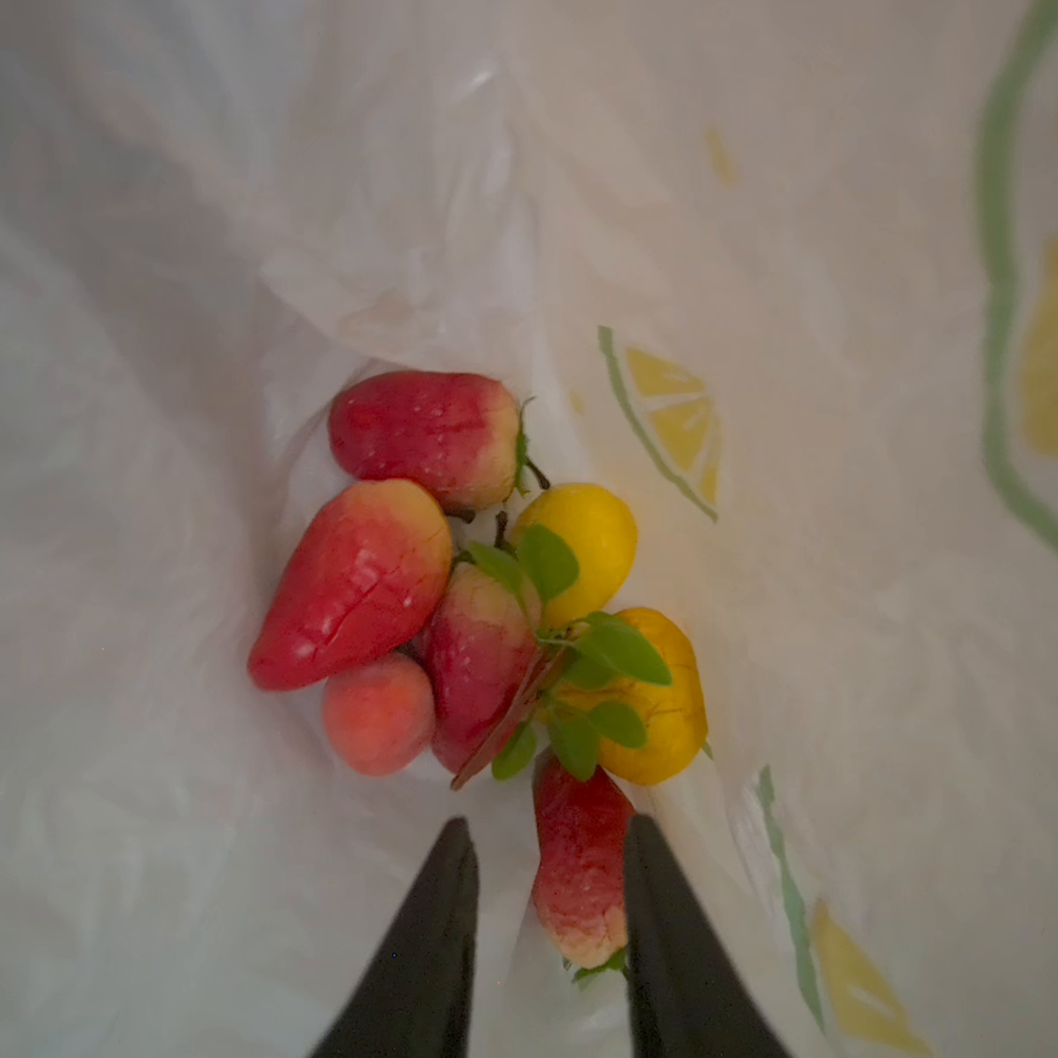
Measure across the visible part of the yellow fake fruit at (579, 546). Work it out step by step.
Real size: about 4.8 cm
Opposite edges: (555, 487), (603, 605)
Size in pixels = sqrt((603 - 555)^2 + (605 - 487)^2) = 127 px
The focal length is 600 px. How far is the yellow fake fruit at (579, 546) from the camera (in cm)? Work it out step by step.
Depth = focal length * real size / size in pixels = 600 * 4.8 / 127 = 22.7 cm
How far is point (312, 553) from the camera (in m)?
0.196
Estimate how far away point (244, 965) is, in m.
0.186
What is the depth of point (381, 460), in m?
0.217
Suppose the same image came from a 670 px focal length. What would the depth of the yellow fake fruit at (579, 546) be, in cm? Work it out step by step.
Depth = focal length * real size / size in pixels = 670 * 4.8 / 127 = 25.3 cm
